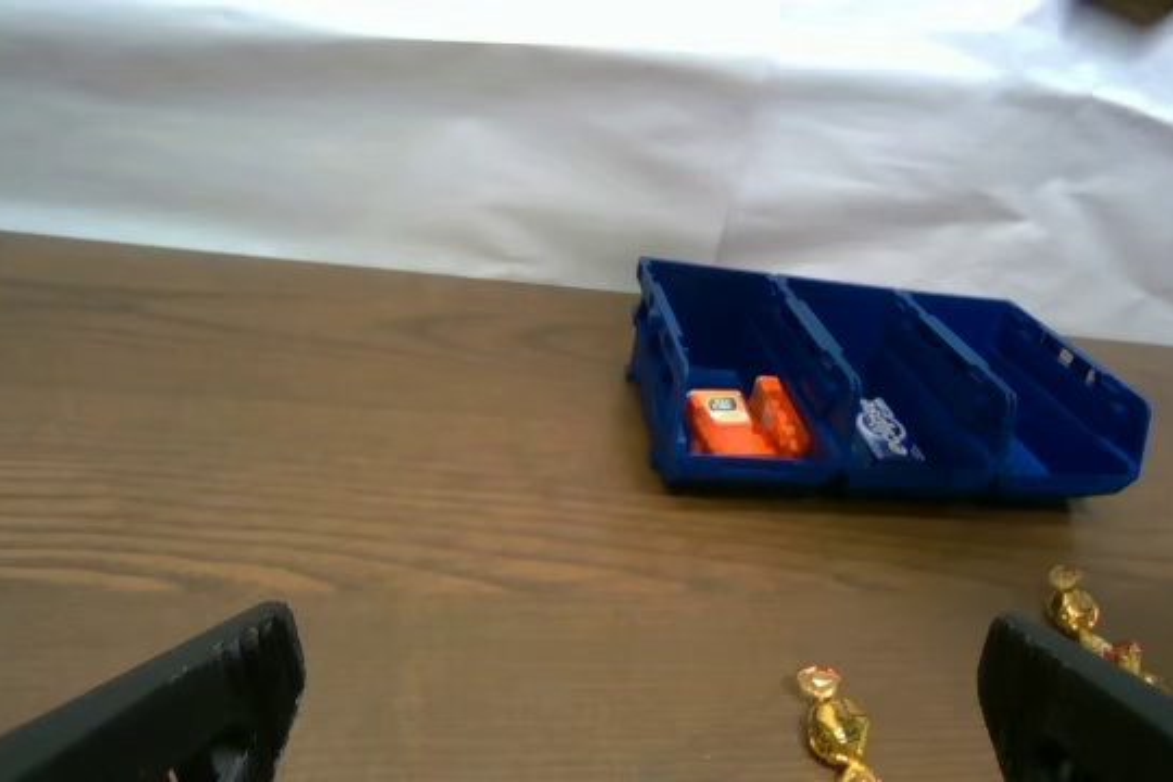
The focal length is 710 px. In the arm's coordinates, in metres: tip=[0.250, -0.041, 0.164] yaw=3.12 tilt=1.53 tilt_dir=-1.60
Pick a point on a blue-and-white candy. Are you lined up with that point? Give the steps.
Blue-and-white candy: at (883, 426)
Going straight down, the gripper lands: below the image
Error right in the image ≈ 0.179 m
Error up in the image ≈ 0.344 m
Image right, in the arm's axes = (cos(yaw), sin(yaw)) = (cos(3.12), sin(3.12)) = (-1.000, 0.022)
Image up, in the arm's axes = (-sin(yaw), cos(yaw)) = (-0.022, -1.000)
Move = error right × image right + error up × image up = 0.179 × (-1.000, 0.022) + 0.344 × (-0.022, -1.000) = (-0.187, -0.340) m
Goal = tip + move = (0.250, -0.041) + (-0.187, -0.340) = (0.063, -0.381) m
Length of the move = √((-0.187)² + (-0.340)²) = 0.388 m
Lined up (within 0.02 m)? 0.388 ≥ 0.02, so no
